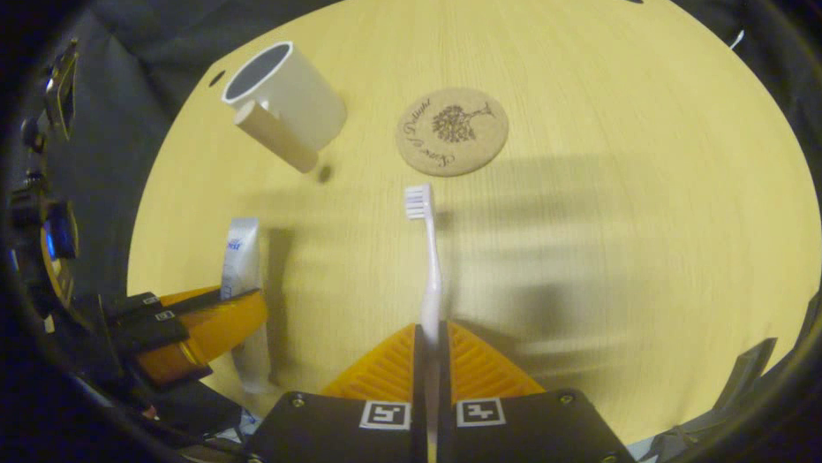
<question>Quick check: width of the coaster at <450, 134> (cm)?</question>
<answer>9.5 centimeters</answer>
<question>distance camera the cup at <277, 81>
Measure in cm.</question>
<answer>17.4 centimeters</answer>
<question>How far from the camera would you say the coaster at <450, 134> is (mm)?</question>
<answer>225 millimeters</answer>
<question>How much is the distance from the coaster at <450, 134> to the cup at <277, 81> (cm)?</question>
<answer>14.9 centimeters</answer>
